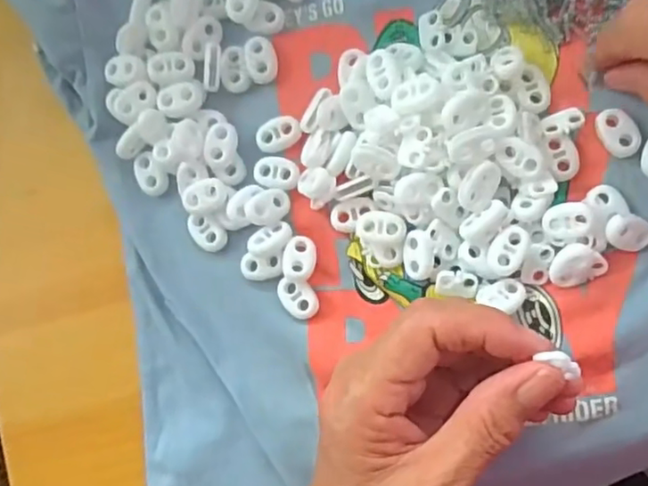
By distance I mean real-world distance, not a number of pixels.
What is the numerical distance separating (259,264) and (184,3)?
0.13 meters

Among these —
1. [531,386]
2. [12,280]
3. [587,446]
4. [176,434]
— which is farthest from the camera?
[12,280]

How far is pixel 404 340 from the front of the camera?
0.21 meters

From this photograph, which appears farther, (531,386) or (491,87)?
(491,87)

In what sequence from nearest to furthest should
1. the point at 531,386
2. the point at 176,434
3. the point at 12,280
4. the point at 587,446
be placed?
the point at 531,386
the point at 587,446
the point at 176,434
the point at 12,280

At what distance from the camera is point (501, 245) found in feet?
0.86

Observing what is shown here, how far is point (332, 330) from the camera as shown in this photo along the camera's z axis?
285 mm

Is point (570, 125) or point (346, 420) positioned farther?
point (570, 125)

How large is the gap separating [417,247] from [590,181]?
8.3 cm

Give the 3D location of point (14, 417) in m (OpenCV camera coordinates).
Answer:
(-0.160, 0.093, 0.327)

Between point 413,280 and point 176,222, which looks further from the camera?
point 176,222

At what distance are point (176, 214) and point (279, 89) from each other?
0.264ft

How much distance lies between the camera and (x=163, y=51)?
1.034 feet

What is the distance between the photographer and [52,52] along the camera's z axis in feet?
1.06

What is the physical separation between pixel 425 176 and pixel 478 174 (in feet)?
0.07

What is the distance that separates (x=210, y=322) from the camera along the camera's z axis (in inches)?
11.89

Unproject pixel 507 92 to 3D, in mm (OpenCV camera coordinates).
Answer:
(83, -67, 273)

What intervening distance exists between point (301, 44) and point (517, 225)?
13.8 cm

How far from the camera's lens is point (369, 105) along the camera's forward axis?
0.28 m

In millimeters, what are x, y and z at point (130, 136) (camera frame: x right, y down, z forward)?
(-93, -51, 312)

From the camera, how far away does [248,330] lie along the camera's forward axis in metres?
0.30

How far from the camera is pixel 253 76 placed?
1.011ft

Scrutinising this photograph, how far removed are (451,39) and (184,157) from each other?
0.452 feet
